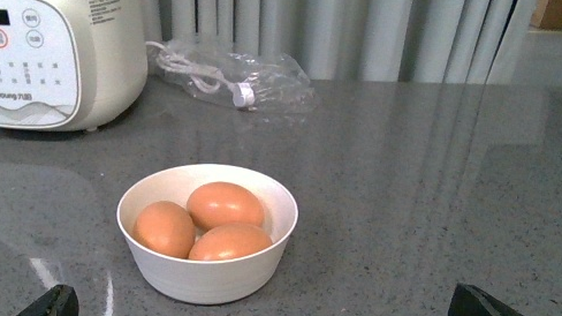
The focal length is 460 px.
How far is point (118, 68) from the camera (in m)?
0.492
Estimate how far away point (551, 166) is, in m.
0.458
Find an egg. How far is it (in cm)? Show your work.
Pixel: (228, 241)
Endpoints: (191, 248), (267, 234)
Span in pixels = sqrt((267 - 191)^2 + (248 - 234)^2) = 77 px
True span ≈ 4.8 cm
Distance from the camera = focal length * true span / span in pixels = 460 * 4.8 / 77 = 28.7 cm
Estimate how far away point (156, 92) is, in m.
0.651
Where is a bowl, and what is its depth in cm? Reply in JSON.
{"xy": [195, 281], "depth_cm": 26.8}
